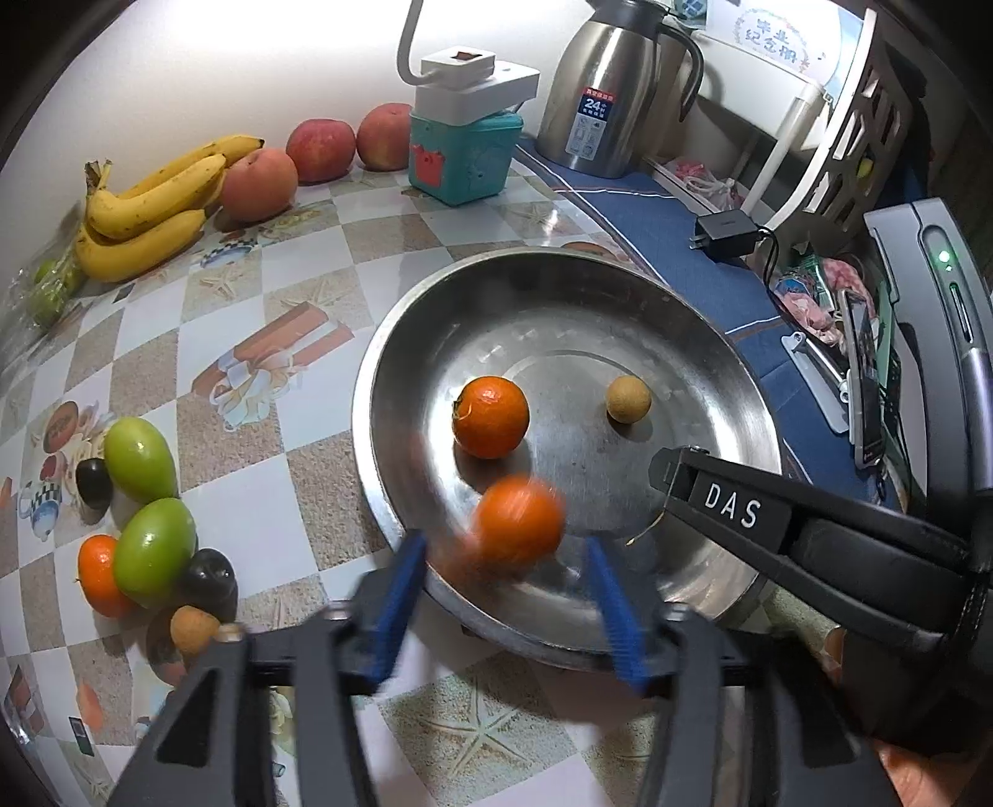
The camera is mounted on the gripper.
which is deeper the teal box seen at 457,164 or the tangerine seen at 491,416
the teal box
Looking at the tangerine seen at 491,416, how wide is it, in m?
approx. 0.03 meters
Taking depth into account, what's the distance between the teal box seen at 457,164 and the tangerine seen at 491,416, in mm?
approx. 236 millimeters
